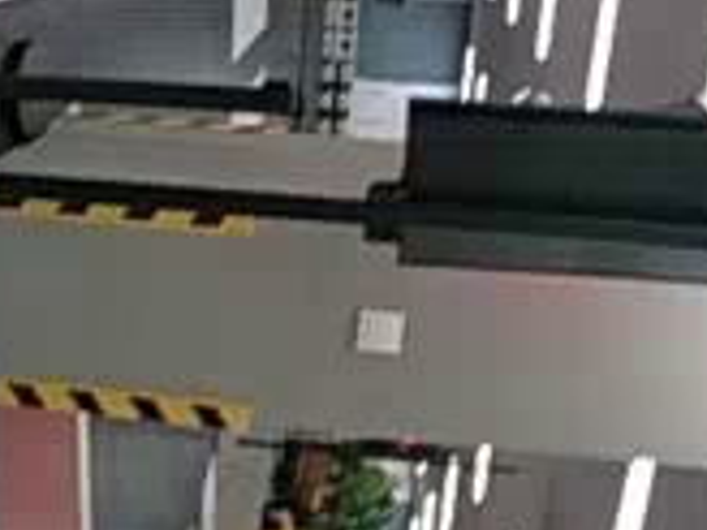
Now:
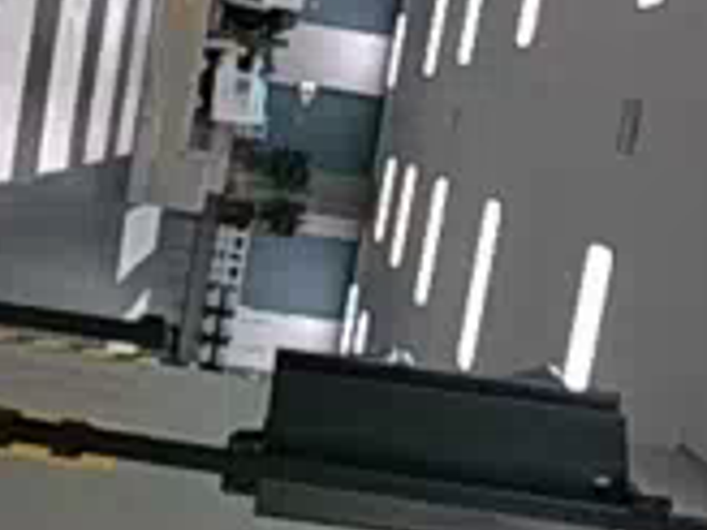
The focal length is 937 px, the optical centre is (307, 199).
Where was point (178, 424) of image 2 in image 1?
[316, 182]
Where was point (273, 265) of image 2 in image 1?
[386, 33]
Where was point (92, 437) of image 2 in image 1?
[232, 201]
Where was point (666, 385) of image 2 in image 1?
out of view
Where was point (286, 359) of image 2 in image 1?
[421, 110]
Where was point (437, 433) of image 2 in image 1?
[583, 169]
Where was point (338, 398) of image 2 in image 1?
[476, 142]
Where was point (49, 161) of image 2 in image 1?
out of view
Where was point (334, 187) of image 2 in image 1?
out of view
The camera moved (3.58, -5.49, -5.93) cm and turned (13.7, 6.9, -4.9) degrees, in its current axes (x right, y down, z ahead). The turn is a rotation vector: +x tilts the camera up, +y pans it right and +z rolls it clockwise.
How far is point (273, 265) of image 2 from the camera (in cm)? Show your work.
In image 1: (386, 33)
Lens distortion: small
Without the rotation = (386, 33) rotated by (-13.7, -6.9, 4.9) degrees = (276, 261)
Disparity in y = 261 − 265 = -4 px, too small to triangulate
Depth by eye ≈ 1241.2 cm
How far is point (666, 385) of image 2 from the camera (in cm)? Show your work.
In image 1: out of view, so can't triangulate
Depth by eye ≈ 361.4 cm
